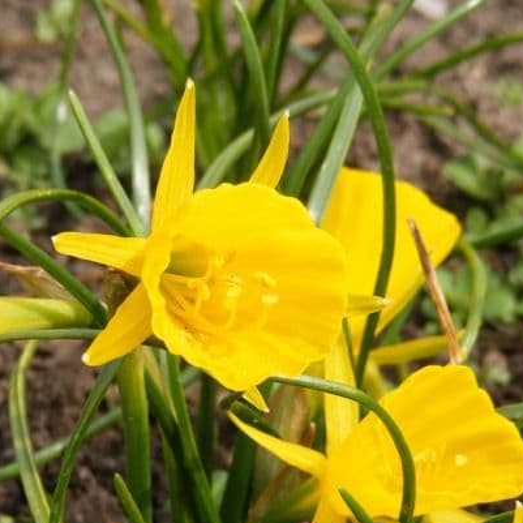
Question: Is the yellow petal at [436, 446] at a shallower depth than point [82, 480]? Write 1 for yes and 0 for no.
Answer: 1

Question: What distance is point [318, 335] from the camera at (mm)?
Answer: ~278 mm

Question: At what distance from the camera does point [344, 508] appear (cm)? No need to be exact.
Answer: ~29 cm

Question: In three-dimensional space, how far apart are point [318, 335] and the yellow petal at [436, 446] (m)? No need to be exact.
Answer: ~0.03 m

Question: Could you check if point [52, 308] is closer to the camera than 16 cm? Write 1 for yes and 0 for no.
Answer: 0

